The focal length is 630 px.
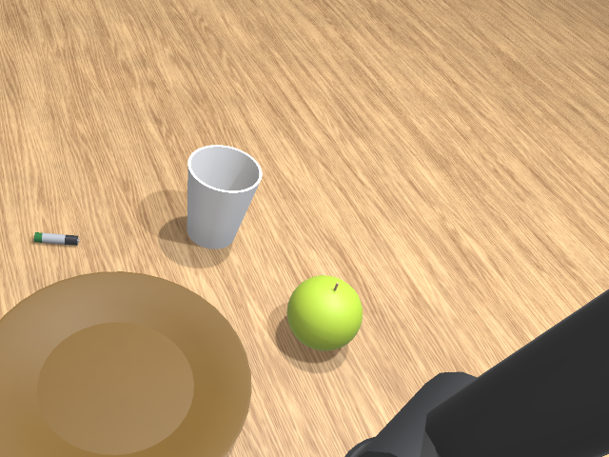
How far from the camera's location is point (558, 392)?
346 millimetres

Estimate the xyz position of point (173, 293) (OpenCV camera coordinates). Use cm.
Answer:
(-13.2, 6.6, 63.3)

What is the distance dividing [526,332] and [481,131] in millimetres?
436

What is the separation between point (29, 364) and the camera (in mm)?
547

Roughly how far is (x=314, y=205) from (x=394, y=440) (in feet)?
1.394

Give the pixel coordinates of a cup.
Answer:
[214,205]

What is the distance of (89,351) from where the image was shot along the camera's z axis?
1.891ft

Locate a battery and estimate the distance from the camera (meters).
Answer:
[56, 238], 0.657 meters

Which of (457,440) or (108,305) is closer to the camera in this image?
(457,440)

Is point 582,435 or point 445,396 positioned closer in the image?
point 582,435

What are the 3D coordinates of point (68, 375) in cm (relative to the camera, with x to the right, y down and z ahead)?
(-21.0, 13.0, 55.3)

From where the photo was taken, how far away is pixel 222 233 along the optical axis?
0.700 meters

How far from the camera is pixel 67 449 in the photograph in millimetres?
504

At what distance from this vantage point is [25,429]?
1.647 feet

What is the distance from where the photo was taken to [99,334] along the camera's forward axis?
1.943ft

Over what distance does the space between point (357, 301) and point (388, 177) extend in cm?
32.5

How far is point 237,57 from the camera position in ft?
3.466

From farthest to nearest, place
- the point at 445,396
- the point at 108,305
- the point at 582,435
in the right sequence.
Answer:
the point at 108,305 > the point at 445,396 > the point at 582,435

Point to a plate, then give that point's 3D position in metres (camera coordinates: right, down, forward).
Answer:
(111, 372), at (-0.175, 0.131, 0.567)

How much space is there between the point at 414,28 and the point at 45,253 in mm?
960
